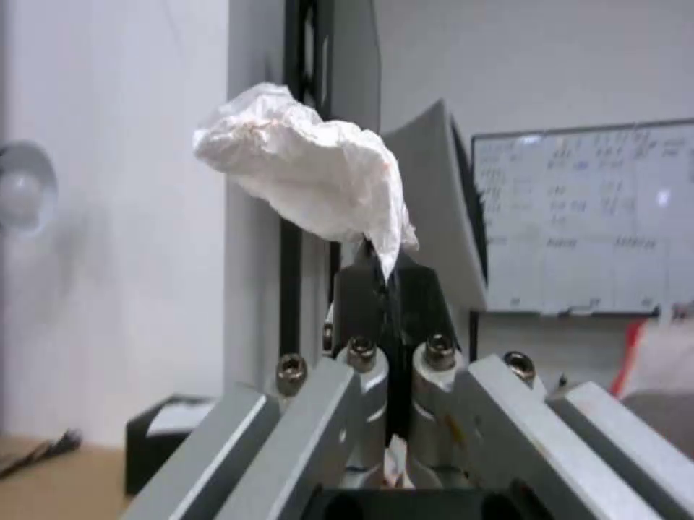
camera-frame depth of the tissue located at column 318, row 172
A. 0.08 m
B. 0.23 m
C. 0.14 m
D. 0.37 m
C
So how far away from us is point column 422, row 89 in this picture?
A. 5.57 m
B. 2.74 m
B
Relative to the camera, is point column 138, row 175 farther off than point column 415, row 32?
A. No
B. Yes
A
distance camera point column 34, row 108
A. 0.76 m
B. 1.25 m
A
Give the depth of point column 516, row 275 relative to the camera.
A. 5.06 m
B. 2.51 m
B
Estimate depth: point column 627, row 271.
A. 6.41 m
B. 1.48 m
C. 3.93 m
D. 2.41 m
D
